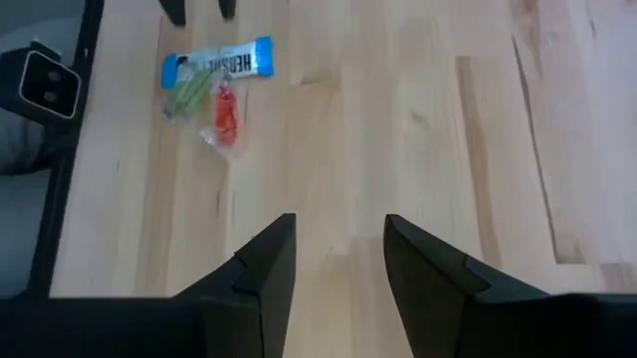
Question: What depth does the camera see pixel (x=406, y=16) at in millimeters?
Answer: 261

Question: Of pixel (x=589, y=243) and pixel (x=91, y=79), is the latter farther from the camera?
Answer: Yes.

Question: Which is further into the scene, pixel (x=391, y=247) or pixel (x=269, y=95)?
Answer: pixel (x=269, y=95)

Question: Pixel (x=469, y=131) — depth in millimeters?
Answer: 231

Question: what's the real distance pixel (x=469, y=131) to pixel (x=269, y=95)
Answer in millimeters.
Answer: 154

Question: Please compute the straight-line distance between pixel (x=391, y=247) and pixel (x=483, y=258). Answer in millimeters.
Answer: 145

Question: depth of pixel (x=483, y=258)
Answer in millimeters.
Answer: 209

